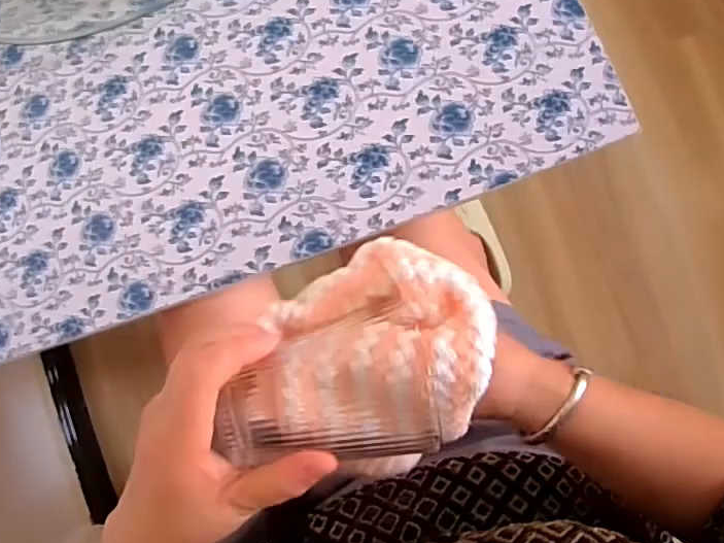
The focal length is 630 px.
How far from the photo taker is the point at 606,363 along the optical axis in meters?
0.98

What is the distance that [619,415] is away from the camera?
0.972 ft

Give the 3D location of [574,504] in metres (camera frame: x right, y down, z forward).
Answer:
(0.131, 0.146, 0.357)

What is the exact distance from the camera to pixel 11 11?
1.515 feet

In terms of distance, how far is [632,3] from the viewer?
3.277ft

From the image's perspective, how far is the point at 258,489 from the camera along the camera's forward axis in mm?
265

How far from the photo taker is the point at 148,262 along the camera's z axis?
43.9cm

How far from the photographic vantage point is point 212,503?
0.26 m

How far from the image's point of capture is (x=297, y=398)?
0.27 metres

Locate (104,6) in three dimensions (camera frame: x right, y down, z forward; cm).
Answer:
(-21.1, -21.3, 45.3)

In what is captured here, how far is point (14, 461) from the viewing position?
0.79m

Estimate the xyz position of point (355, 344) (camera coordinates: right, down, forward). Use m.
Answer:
(-0.003, 0.031, 0.271)
